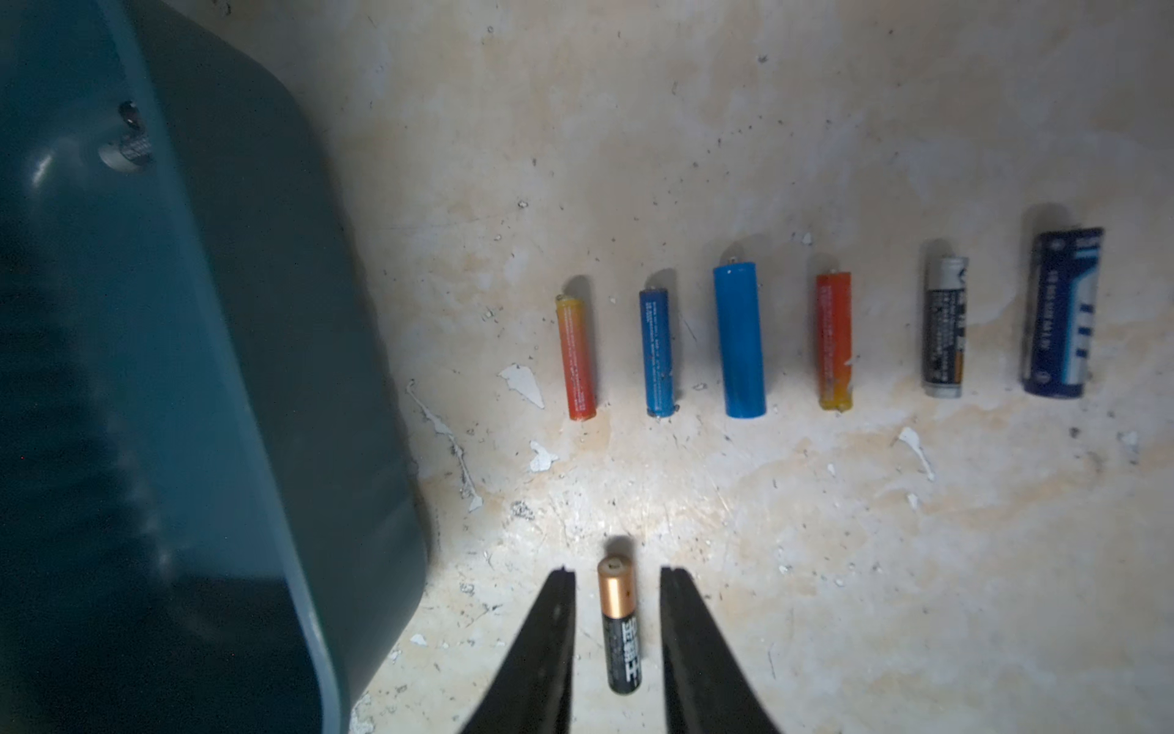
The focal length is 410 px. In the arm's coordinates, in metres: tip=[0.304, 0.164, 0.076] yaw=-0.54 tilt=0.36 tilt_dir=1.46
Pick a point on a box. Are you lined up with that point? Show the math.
Box: at (190, 381)
Where the gripper would land: (627, 476)
Error right in the image ≈ -0.192 m
Error up in the image ≈ 0.030 m
Image right, in the arm's axes = (cos(yaw), sin(yaw)) = (cos(-0.54), sin(-0.54)) = (0.858, -0.514)
Image up, in the arm's axes = (-sin(yaw), cos(yaw)) = (0.514, 0.858)
Move = error right × image right + error up × image up = -0.192 × (0.858, -0.514) + 0.030 × (0.514, 0.858) = (-0.149, 0.124) m
Target = tip + move = (0.304, 0.164) + (-0.149, 0.124) = (0.155, 0.288) m
Distance to move = √((-0.149)² + 0.124²) = 0.194 m
Lined up (within 0.02 m)? 0.194 ≥ 0.02, so no
